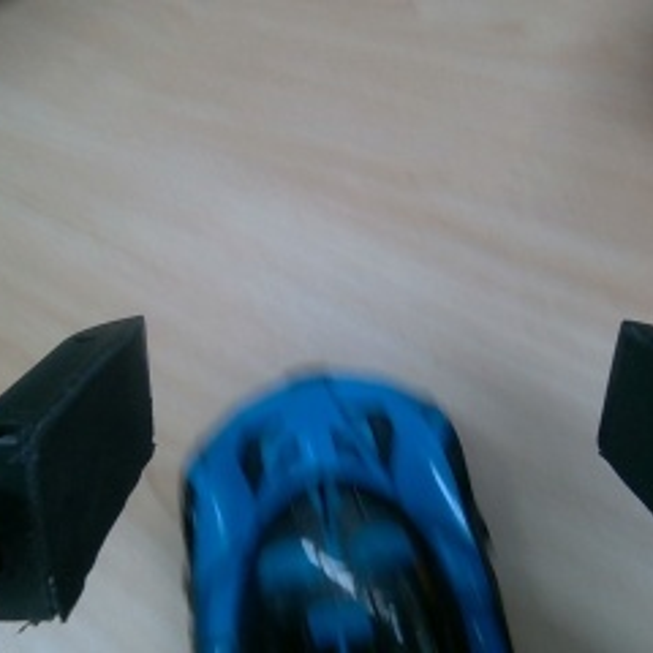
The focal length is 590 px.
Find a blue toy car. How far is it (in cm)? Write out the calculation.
Position in the image: (336, 531)
Endpoints: (183, 512), (477, 512)
Span in pixels = 477 - 183 = 294 px
Physical span ≈ 6.5 cm
Depth = focal length · physical span / span in pixels = 590 · 6.5 / 294 = 13.0 cm
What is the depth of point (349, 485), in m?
0.130
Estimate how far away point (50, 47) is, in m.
0.284
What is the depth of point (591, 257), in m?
0.184
